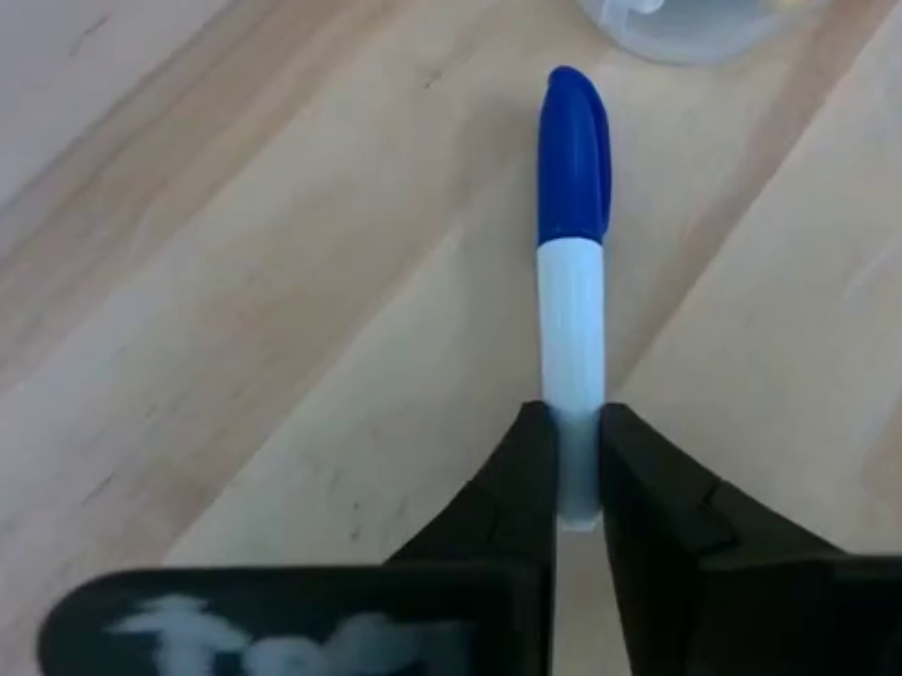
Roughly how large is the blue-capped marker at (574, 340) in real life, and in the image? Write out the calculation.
Physical span: about 8.4 cm
Endpoints: (574, 70), (574, 528)
Span in pixels = 528 - 70 = 458 px
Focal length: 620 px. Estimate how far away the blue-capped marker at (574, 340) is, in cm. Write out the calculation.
Depth = focal length * physical span / span in pixels = 620 * 8.4 / 458 = 11.4 cm
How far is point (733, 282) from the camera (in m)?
0.12
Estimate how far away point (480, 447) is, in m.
0.10
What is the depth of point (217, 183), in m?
0.12
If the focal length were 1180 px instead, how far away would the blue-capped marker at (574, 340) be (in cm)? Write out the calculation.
Depth = focal length * physical span / span in pixels = 1180 * 8.4 / 458 = 21.6 cm
